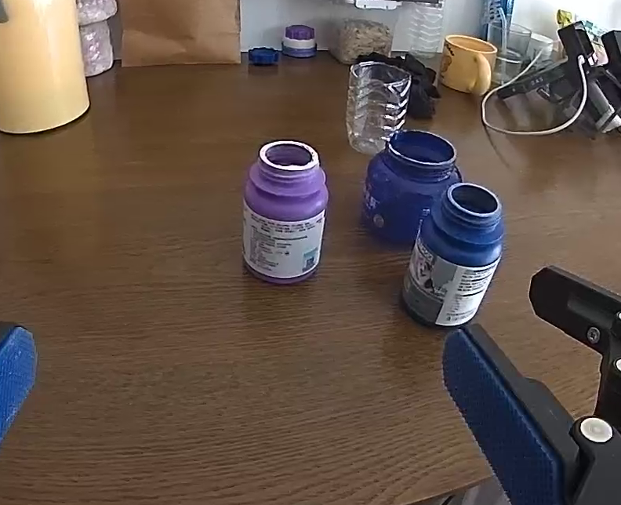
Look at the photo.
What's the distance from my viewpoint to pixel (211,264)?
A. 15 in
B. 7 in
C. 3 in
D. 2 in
A. 15 in
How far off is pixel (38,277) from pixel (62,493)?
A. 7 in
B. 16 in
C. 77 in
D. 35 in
A. 7 in
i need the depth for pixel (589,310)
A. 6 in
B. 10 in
A. 6 in
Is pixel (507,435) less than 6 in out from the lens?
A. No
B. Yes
B. Yes
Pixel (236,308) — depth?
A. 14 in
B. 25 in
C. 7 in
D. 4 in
A. 14 in
